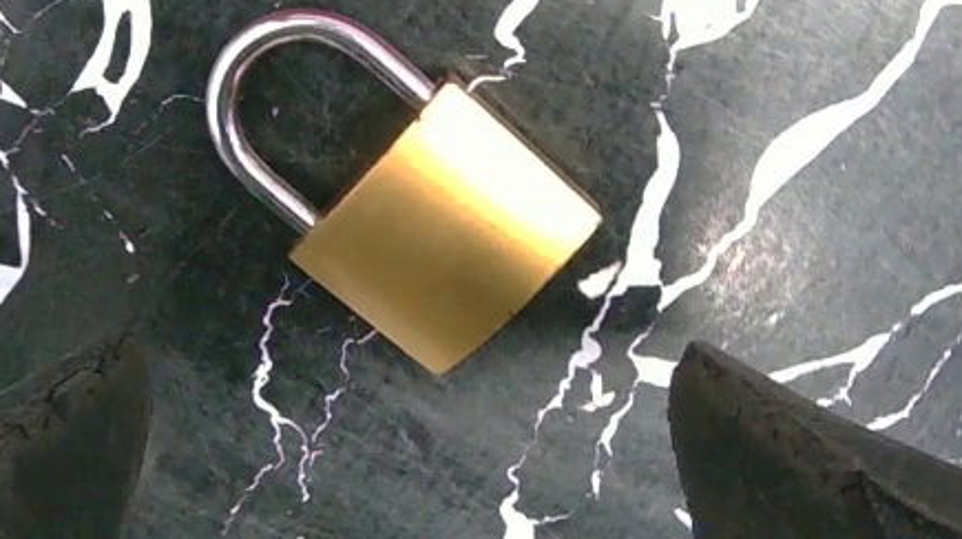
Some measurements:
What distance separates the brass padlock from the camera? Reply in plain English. I'd estimate 138 mm.
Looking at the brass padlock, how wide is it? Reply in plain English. 35 mm wide.
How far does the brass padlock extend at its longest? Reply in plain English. My estimate is 57 mm.
